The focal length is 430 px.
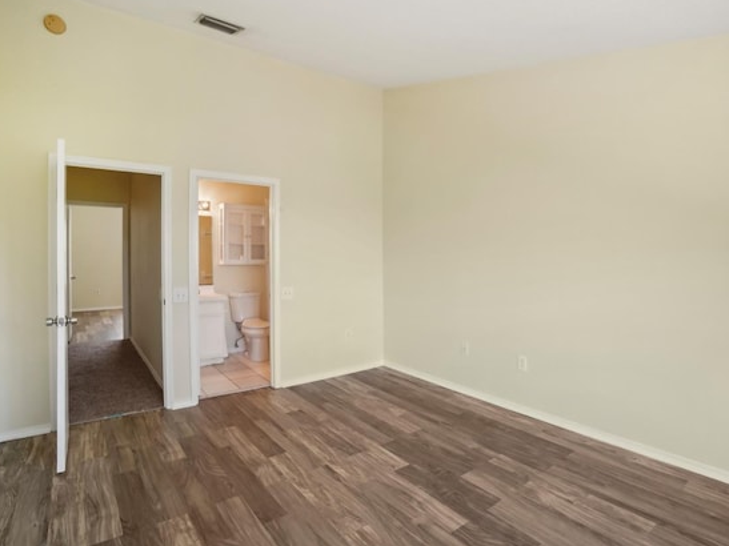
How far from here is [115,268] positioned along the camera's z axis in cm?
1022

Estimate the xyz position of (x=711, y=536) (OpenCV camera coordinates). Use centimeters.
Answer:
(177, 134, 220)

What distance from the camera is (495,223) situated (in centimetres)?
396

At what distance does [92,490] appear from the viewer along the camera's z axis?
2542 mm

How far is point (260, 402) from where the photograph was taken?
4.00m

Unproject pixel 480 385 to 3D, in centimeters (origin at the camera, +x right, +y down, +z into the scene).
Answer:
(112, 108, 415)

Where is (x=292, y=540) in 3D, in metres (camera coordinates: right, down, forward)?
(-0.35, 1.32, 2.14)

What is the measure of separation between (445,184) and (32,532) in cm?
400

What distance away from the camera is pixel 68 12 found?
3.21m

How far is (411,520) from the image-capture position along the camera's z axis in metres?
2.30

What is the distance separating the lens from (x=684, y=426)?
290 cm

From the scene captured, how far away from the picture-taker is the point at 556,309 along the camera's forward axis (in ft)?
11.7

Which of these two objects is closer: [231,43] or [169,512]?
[169,512]

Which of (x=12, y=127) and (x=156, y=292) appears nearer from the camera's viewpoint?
(x=12, y=127)

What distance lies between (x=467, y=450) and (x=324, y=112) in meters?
3.57

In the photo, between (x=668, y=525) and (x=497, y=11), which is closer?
(x=668, y=525)

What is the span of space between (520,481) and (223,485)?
71.7 inches

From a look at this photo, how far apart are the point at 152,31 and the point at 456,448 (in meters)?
4.07

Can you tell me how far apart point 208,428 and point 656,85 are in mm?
4149

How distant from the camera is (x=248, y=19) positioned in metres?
3.34

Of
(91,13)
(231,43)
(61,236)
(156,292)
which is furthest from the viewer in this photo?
(156,292)

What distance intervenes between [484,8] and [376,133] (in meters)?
2.29

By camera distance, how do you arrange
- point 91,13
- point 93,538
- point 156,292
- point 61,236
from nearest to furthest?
point 93,538 → point 61,236 → point 91,13 → point 156,292
